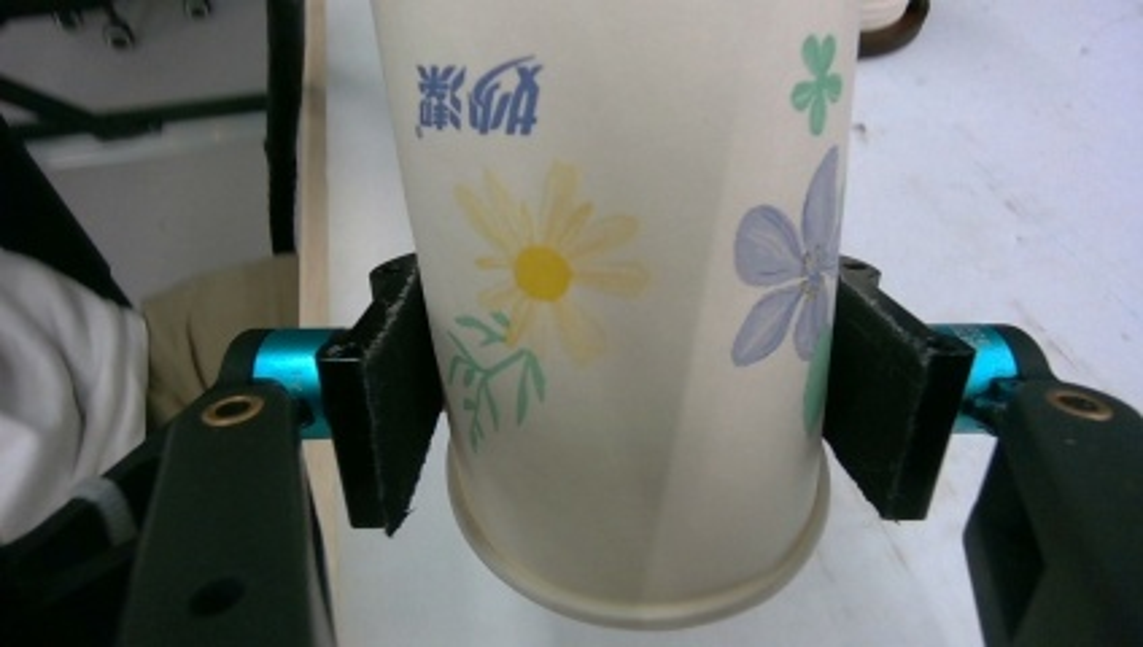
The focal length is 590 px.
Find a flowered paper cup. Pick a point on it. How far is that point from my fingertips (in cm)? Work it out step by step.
Where the fingertips would meet: at (617, 357), depth ≈ 11.2 cm
Flowered paper cup: at (621, 128), depth ≈ 6.4 cm
Ahead = object depth - fingertip depth = 6.4 - 11.2 = -4.8 cm
Right of the fingertips ≈ -0.3 cm
Down from the fingertips ≈ -2.8 cm
Distance = sqrt(ahead^2 + right^2 + down^2) = sqrt((-4.8)^2 + (-0.3)^2 + (-2.8)^2) = 5.6 cm
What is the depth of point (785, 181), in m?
0.07
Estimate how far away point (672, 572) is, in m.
0.09
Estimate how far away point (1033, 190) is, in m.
0.26
